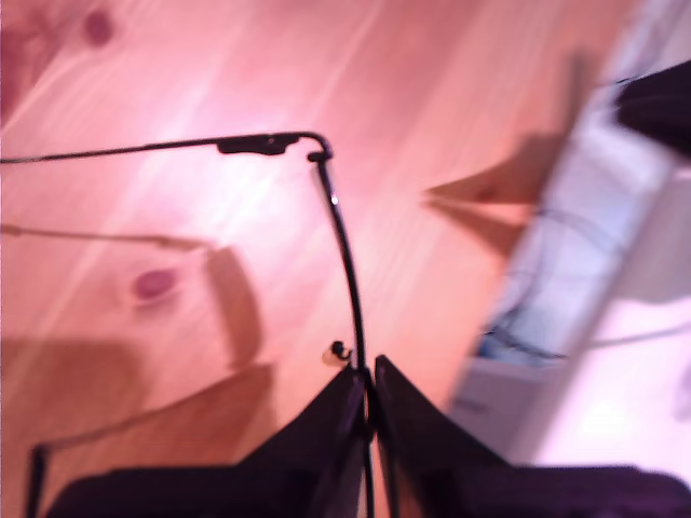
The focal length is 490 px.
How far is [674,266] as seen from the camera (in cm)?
30.9

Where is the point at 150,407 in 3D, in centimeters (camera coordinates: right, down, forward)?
(-8.4, 5.9, 20.4)

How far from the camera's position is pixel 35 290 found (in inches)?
7.45

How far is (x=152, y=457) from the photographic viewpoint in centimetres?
20.4

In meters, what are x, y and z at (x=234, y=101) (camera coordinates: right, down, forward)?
(-0.052, -0.072, 0.217)

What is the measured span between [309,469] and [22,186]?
0.175m

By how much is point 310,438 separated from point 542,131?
0.244 metres

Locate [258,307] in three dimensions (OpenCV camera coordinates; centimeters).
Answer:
(-4.3, 1.9, 22.0)

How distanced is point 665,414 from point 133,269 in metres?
0.319

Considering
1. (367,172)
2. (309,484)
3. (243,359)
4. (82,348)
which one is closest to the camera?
(309,484)

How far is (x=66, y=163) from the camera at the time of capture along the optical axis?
0.193 m

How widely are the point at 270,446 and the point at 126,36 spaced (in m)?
0.187

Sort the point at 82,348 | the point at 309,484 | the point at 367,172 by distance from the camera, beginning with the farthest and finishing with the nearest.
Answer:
the point at 367,172, the point at 82,348, the point at 309,484

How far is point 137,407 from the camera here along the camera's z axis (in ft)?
0.663

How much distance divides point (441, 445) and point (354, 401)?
2.6 centimetres

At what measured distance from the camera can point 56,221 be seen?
19.2 cm

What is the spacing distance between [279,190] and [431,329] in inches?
4.11

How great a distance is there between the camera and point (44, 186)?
19.1cm

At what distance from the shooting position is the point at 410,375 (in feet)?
0.812

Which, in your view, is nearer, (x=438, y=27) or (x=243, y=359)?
(x=243, y=359)

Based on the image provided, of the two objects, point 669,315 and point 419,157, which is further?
point 669,315

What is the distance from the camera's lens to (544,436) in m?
0.278
